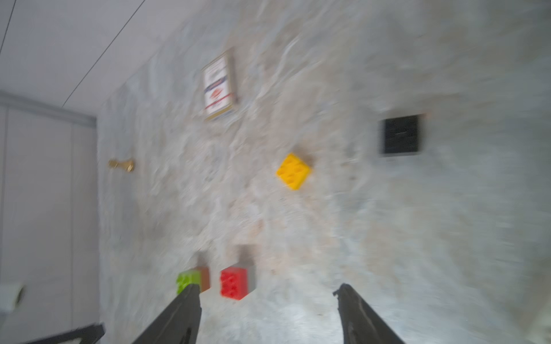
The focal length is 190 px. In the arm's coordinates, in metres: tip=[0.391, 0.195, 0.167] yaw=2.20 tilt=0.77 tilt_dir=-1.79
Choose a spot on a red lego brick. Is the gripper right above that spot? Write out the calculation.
Red lego brick: pixel (234, 288)
Where the gripper would land: (340, 240)
Gap right in the image ≈ -0.129 m
Gap up in the image ≈ -0.067 m
Image right, in the arm's axes = (cos(yaw), sin(yaw)) = (cos(2.20), sin(2.20)) = (-0.589, 0.808)
Image up, in the arm's axes = (-sin(yaw), cos(yaw)) = (-0.808, -0.589)
Move = gap right * image right + gap up * image up = -0.129 * (-0.589, 0.808) + (-0.067) * (-0.808, -0.589) = (0.130, -0.065) m
Target = tip + move = (0.391, 0.195) + (0.130, -0.065) = (0.521, 0.130) m
Distance to move = sqrt(0.130^2 + (-0.065)^2) = 0.145 m
Lined up (within 0.02 m)? 0.145 >= 0.02, so no
